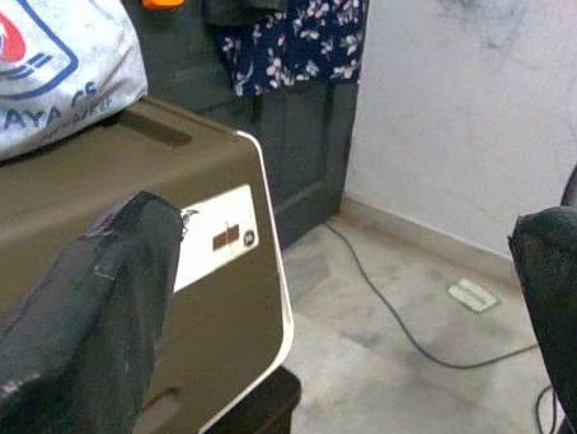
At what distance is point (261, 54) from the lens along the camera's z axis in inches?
38.91

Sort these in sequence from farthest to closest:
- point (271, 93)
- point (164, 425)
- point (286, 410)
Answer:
1. point (271, 93)
2. point (286, 410)
3. point (164, 425)

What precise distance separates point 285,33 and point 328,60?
0.573 ft

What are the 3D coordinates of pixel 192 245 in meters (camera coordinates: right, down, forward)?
(-0.065, 0.019, 0.352)

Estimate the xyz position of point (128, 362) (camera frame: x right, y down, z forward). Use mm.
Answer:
(-23, 21, 76)

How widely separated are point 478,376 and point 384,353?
203mm

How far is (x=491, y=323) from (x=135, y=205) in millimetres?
1277

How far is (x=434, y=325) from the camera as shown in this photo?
1216 millimetres

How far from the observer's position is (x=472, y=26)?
1205 millimetres

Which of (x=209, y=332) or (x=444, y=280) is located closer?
(x=209, y=332)

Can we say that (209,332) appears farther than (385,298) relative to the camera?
No

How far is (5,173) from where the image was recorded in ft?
1.187

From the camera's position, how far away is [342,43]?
3.762ft

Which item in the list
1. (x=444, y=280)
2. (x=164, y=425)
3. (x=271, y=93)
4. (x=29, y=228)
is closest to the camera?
(x=29, y=228)

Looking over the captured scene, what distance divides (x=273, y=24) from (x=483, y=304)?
0.847 metres

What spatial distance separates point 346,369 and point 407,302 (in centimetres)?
28.3

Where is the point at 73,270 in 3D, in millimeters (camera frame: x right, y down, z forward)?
(-28, 7, 69)

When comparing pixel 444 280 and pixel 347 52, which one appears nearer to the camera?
pixel 347 52

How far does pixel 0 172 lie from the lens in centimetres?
36.3

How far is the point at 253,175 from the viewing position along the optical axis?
396 mm

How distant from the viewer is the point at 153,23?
2.773 ft

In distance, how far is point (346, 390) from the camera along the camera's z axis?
1.042 m

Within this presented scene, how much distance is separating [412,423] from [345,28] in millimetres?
839
